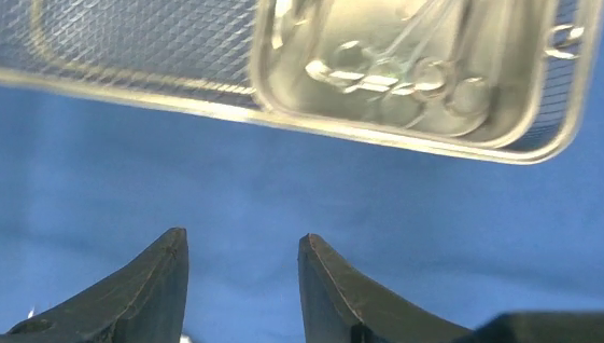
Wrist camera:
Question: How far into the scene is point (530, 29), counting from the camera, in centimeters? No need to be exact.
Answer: 29 centimeters

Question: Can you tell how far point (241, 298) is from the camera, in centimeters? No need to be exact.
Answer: 31 centimeters

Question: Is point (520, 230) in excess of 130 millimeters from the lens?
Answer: yep

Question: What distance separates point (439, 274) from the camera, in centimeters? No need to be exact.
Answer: 32 centimeters

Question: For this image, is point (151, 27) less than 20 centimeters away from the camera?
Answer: nope

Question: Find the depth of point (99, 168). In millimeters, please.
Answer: 305 millimeters

